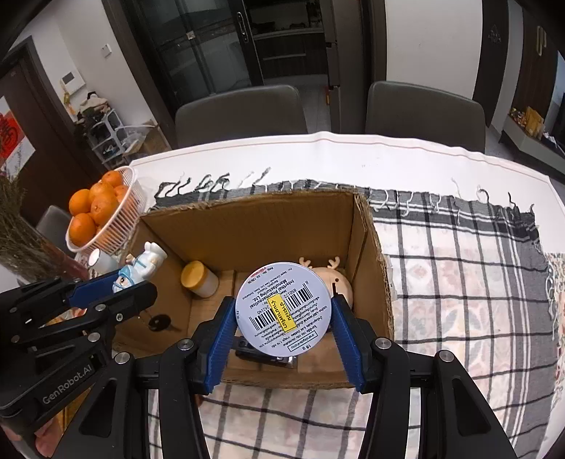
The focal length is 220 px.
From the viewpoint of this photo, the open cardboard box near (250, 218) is 212 millimetres away.
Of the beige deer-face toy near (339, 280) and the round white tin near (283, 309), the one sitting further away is the beige deer-face toy.
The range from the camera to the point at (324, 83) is 2483 millimetres.
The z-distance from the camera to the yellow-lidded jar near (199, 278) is 267 millimetres.
